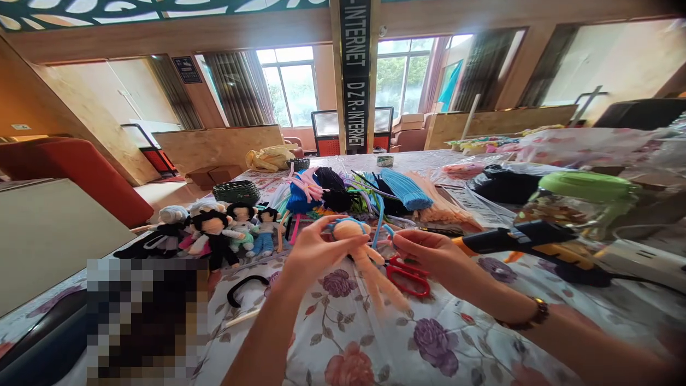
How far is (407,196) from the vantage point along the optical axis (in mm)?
421

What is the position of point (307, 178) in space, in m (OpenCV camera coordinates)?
(-0.101, -0.053, 0.488)

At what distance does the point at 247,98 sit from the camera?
2.25 metres

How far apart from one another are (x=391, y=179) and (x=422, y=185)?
0.09 m

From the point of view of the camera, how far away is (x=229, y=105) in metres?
2.23

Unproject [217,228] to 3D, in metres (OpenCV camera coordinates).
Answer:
(-0.229, 0.086, 0.305)

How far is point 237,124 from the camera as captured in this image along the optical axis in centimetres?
243.8

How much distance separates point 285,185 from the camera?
0.61 metres

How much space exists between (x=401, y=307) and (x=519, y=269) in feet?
0.79

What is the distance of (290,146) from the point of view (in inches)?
38.44

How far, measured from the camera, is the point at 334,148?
113.83 inches

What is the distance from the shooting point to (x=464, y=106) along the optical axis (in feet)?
7.46

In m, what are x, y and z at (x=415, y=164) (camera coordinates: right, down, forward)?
(0.370, -0.195, 0.924)

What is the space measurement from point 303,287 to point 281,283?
2.4cm

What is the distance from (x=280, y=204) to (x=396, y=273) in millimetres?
349

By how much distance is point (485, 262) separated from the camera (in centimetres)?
30.2
